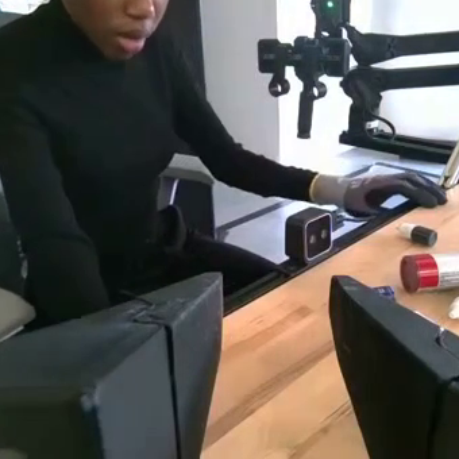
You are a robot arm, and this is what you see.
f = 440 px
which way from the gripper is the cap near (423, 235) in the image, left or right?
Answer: Right
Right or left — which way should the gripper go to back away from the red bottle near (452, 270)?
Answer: Left
